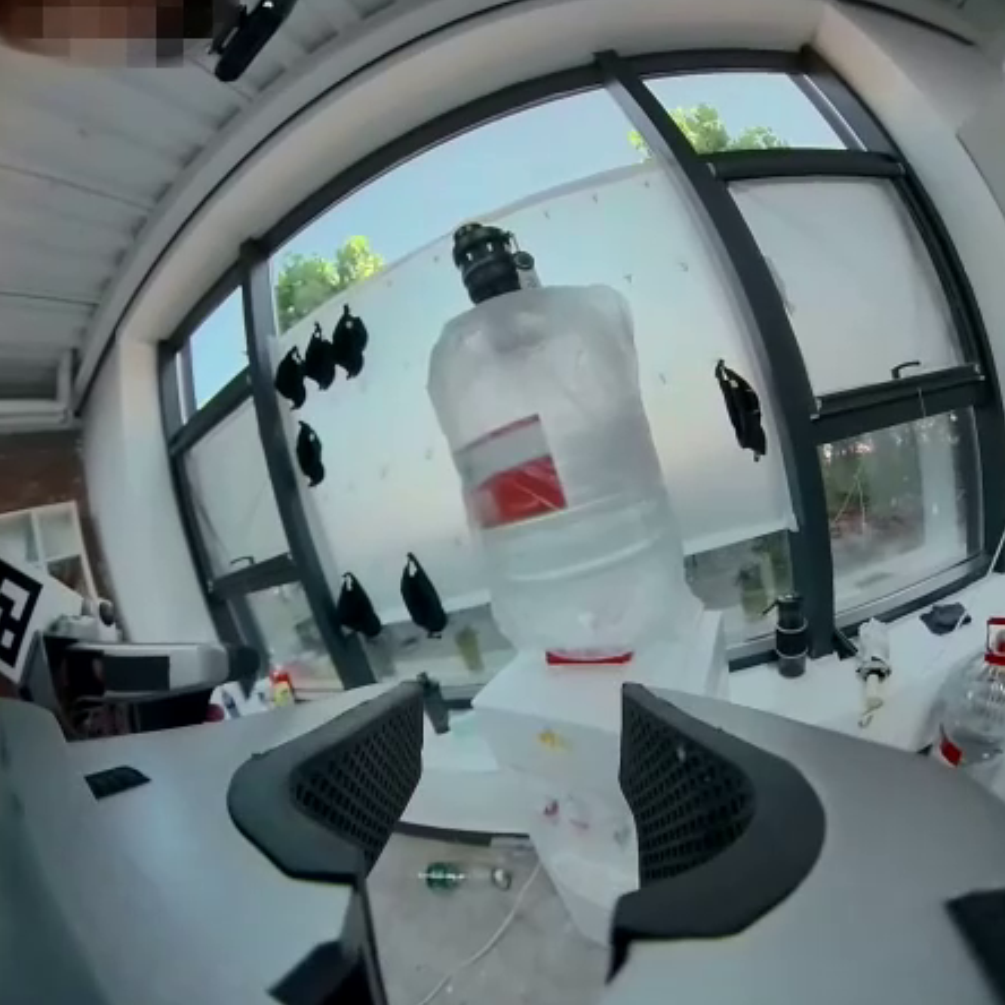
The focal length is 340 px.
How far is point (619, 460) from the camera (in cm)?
33.7
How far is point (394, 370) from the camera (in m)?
1.070
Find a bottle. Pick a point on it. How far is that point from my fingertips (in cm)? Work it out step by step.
Where the fingertips would meet: pixel (491, 686), depth ≈ 10.7 cm
Bottle: pixel (533, 374), depth ≈ 33.2 cm
Forward = object depth − fingertip depth = 33.2 − 10.7 = 22.5 cm
Right of the fingertips ≈ 2.8 cm
Down from the fingertips ≈ -20.7 cm
Straight-line distance = √(forward² + right² + down²) = √(22.5² + 2.8² + (-20.7)²) = 30.7 cm
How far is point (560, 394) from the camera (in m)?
0.329
